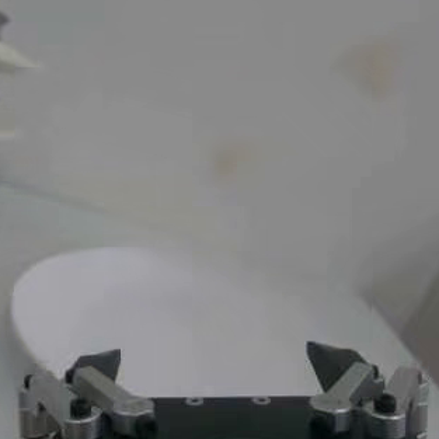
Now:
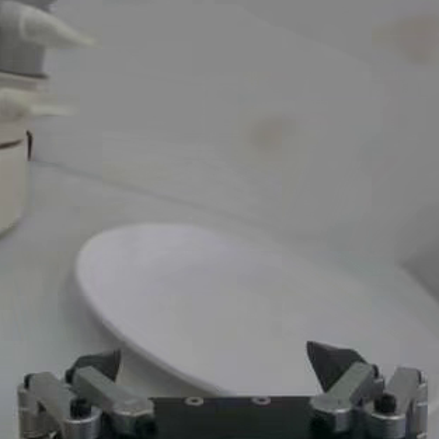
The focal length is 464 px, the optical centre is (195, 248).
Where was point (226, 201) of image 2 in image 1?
[186, 225]
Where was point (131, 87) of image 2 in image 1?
[92, 110]
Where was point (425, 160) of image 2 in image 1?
[380, 190]
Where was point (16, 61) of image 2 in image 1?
out of view
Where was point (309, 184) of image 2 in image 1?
[267, 210]
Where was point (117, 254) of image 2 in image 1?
[62, 282]
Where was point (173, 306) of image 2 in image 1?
[116, 336]
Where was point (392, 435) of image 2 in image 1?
on the gripper
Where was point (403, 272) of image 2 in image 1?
[358, 299]
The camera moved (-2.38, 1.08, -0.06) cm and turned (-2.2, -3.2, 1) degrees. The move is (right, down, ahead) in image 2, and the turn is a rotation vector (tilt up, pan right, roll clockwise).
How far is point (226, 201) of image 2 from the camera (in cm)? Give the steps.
Match in image 1: (186, 225)
Lens distortion: small
With the camera's turn undone = (186, 225) rotated by (2.2, 3.2, -1) degrees = (211, 207)
Shift in x = 211 - 226 = -15 px
Pixels from centre = 211 - 195 = 16 px
Depth = (focal length × move right - pixels from centre × move ahead) / shift = (464 × (-2.38) - 16 × (-0.06)) / (-15) = (-1104.32 - (-0.96)) / (-15) = -1103.36 / (-15) = 73.6 cm
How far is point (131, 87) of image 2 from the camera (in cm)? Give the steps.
Match in image 1: (92, 110)
Lens distortion: small
With the camera's turn undone = (92, 110) rotated by (2.2, 3.2, -1) degrees = (115, 94)
Shift in x = 115 - 131 = -16 px
Pixels from centre = 115 - 195 = -80 px
Depth = (focal length × move right - pixels from centre × move ahead) / shift = (464 × (-2.38) - (-80) × (-0.06)) / (-16) = (-1104.32 - 4.8) / (-16) = -1109.12 / (-16) = 69.3 cm
